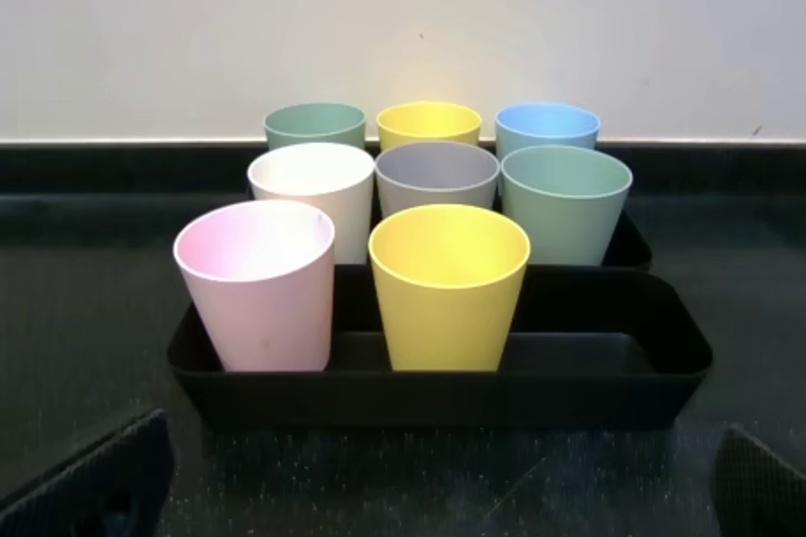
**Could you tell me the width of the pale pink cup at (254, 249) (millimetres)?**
66 millimetres

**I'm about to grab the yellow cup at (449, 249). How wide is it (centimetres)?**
6.3 centimetres

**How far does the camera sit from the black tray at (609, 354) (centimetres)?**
33.8 centimetres

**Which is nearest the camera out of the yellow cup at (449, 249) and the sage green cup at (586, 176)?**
the yellow cup

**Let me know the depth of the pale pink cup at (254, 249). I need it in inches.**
11.8 inches

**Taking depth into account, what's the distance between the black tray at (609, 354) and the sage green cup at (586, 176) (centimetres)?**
11.9 centimetres

